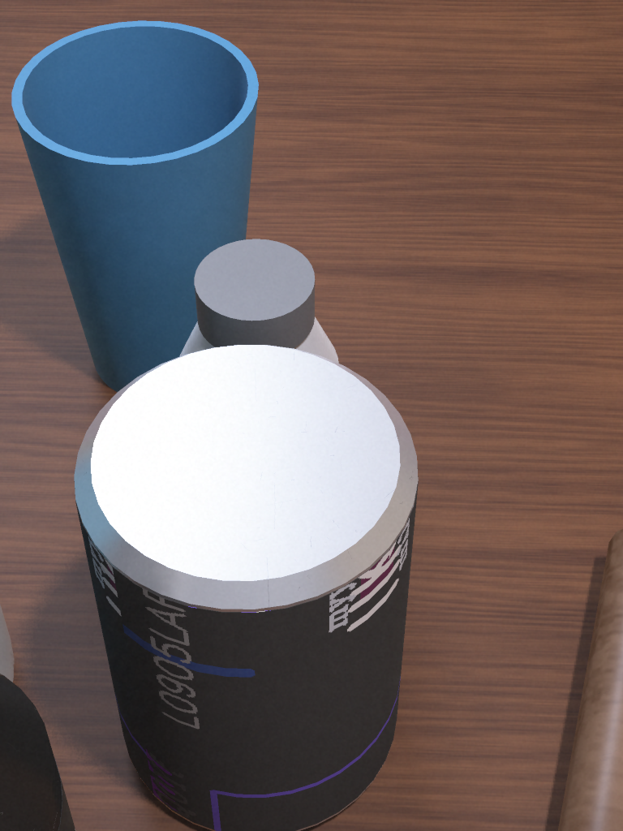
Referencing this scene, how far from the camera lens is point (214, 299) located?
337 millimetres

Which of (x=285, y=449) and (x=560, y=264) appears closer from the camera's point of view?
(x=285, y=449)

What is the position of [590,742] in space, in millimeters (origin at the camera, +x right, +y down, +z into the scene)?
(70, 82, 347)

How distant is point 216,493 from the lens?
0.287 meters

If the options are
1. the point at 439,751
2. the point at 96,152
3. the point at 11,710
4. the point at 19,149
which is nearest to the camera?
the point at 11,710

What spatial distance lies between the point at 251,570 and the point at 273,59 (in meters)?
0.361

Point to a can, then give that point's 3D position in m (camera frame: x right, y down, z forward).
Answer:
[251, 579], at (-0.012, 0.032, 0.273)

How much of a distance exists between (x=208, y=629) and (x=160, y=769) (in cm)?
7.6

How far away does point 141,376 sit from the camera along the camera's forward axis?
31.2 cm

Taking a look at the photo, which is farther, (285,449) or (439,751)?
(439,751)

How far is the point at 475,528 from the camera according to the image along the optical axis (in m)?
0.419

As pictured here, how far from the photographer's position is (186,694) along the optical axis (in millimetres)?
301

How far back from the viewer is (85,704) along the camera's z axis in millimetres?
378

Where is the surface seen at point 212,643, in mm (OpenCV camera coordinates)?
(-20, 47, 283)

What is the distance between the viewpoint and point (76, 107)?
421 mm

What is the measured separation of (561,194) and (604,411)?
0.367 feet

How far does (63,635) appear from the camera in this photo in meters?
0.393

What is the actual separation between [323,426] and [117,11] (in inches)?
14.60
